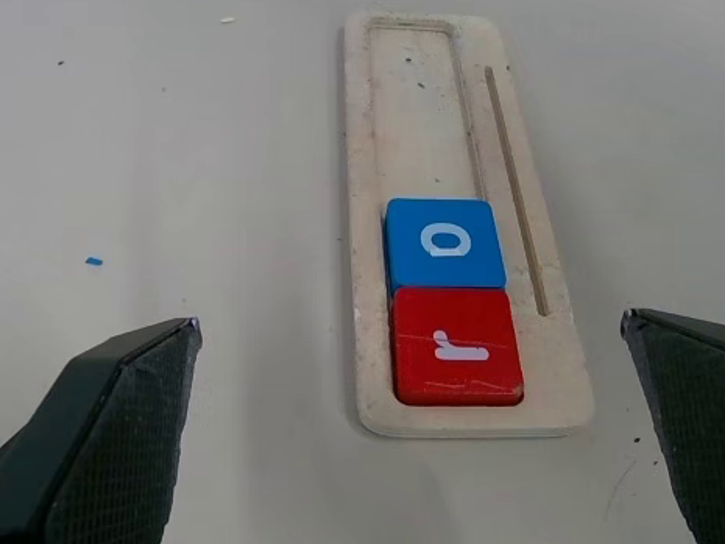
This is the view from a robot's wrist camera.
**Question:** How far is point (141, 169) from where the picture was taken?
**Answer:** The camera is 20.9 cm from point (141, 169).

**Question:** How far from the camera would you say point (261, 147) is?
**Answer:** It's about 21.7 cm away.

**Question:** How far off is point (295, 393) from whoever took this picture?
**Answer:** I'd estimate 16.4 cm.

